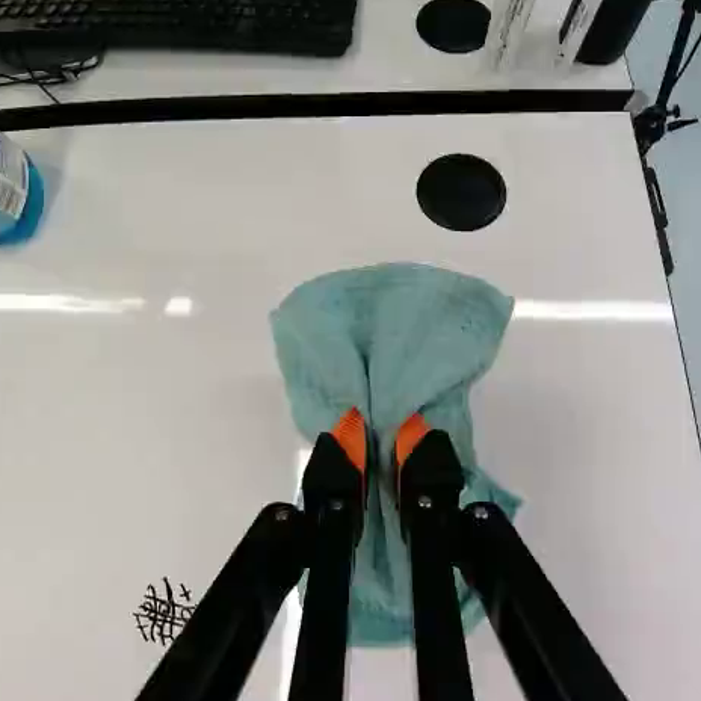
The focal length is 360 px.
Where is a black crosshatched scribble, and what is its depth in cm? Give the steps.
Pixel: (163, 615)
Opposite edges: (148, 640), (173, 592)
Size in the image = √((173 - 148)² + (640 - 592)²) = 54 px
True size ≈ 4.0 cm
Distance = focal length × true size / size in the image = 360 × 4.0 / 54 = 26.7 cm
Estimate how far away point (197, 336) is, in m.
0.331
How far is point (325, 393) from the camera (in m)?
0.182
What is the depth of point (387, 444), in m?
0.156
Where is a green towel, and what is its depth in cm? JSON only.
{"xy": [389, 340], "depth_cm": 17.7}
